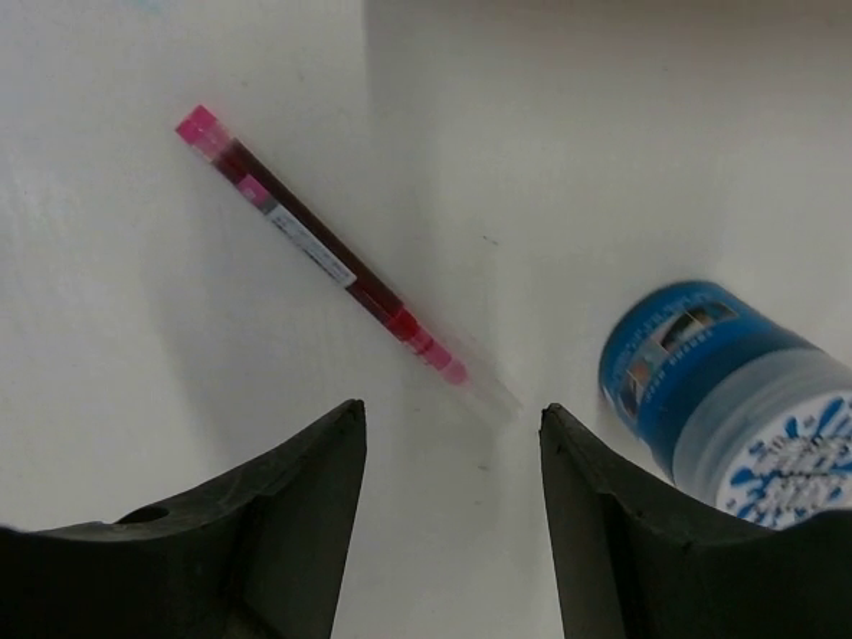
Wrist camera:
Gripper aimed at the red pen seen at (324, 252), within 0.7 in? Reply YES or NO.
NO
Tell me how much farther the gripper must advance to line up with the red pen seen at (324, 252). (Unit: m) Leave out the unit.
0.043
